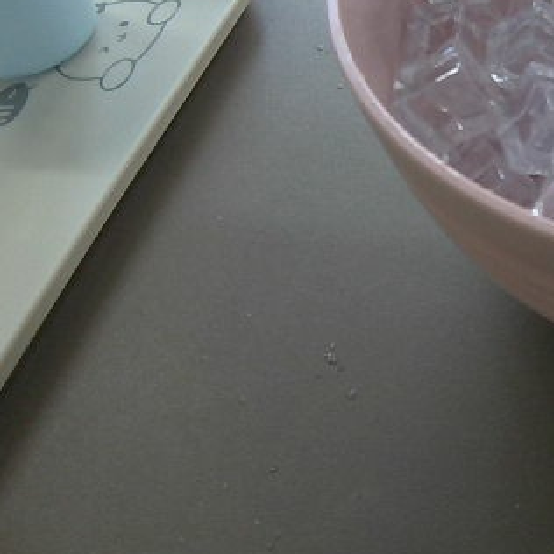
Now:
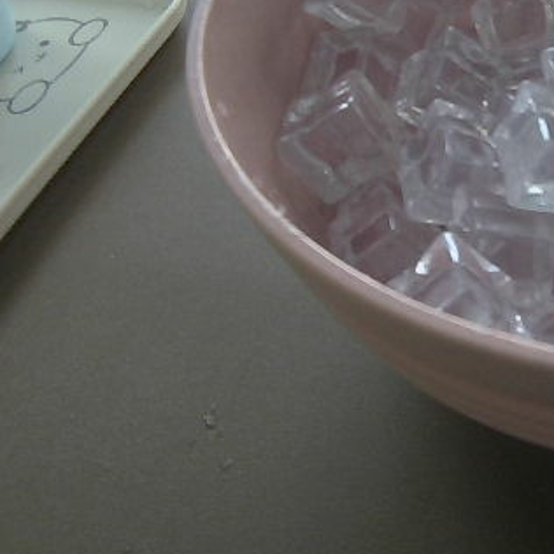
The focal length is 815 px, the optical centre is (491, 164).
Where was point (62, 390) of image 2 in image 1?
[192, 336]
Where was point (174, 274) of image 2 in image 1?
[279, 231]
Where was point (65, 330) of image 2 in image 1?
[186, 284]
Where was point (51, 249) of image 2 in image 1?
[162, 213]
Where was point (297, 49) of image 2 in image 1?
[397, 21]
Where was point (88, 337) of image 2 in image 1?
[208, 289]
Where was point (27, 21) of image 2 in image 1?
[104, 4]
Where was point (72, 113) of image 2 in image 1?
[161, 88]
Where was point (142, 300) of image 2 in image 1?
[253, 255]
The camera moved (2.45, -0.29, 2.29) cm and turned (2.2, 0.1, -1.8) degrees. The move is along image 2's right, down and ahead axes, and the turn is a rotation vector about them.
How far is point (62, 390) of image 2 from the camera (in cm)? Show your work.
Same point in image 1: (192, 336)
Lens distortion: small
Without the rotation = (192, 336) rotated by (-2.2, -0.1, 1.8) degrees = (182, 359)
Parallax in x = 182 − 62 = 120 px
Pixels from centre = 182 − 491 = -309 px
Depth = (focal length × move right − pixels from centre × move ahead) ÷ parallax = (815 × 2.45 − (-309) × 2.29) ÷ 120 = (1996.75 − (-707.61)) ÷ 120 = 2704.36 ÷ 120 = 22.5 cm
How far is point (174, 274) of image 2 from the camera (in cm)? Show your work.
Same point in image 1: (279, 231)
Lens distortion: small
Without the rotation = (279, 231) rotated by (-2.2, -0.1, 1.8) degrees = (274, 256)
Parallax in x = 274 − 174 = 100 px
Pixels from centre = 274 − 491 = -217 px
Depth = (focal length × move right − pixels from centre × move ahead) ÷ parallax = (815 × 2.45 − (-217) × 2.29) ÷ 100 = (1996.75 − (-496.93)) ÷ 100 = 2493.68 ÷ 100 = 24.9 cm
